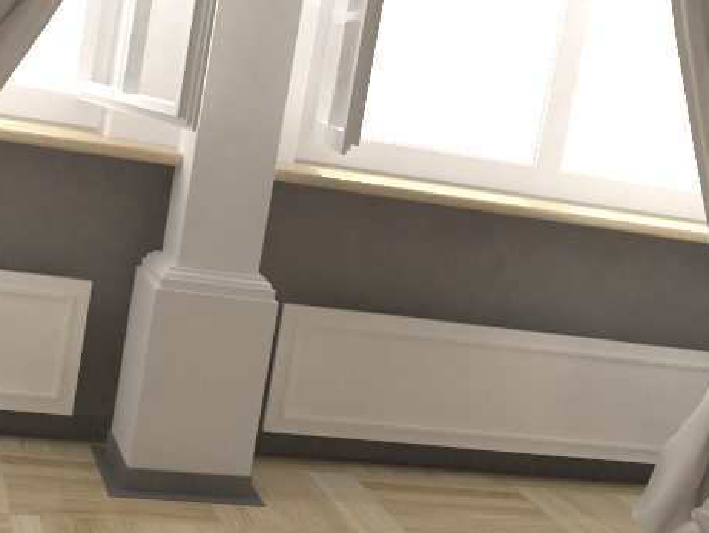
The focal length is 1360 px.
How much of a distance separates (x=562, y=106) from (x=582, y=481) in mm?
1110

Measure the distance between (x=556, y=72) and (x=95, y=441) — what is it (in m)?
1.67

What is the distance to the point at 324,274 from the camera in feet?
12.2

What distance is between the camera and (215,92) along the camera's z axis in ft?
10.4

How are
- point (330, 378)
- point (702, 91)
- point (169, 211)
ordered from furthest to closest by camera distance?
point (330, 378), point (169, 211), point (702, 91)

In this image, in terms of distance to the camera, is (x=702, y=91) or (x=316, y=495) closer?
(x=702, y=91)

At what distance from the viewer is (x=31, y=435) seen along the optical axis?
3542 mm

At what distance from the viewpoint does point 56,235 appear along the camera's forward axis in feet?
11.5

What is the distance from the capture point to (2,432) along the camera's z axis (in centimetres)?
353

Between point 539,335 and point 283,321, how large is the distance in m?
0.75

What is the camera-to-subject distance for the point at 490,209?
358 cm

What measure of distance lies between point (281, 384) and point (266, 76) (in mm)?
874

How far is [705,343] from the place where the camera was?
4.14 m

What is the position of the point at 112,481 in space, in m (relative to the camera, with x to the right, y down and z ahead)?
(-0.58, 0.52, 3.29)

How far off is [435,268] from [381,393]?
390 millimetres

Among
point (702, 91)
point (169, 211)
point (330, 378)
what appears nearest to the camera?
point (702, 91)

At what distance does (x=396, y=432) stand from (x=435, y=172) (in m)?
0.75

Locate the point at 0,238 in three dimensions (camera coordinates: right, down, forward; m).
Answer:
(-0.90, -0.07, 3.45)

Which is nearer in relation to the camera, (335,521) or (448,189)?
(335,521)

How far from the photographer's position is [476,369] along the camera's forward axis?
12.5 feet

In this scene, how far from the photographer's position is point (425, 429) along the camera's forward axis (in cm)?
378

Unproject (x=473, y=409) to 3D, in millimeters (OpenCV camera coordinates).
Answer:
(333, 400, 3822)

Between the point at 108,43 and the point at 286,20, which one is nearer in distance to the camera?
the point at 286,20
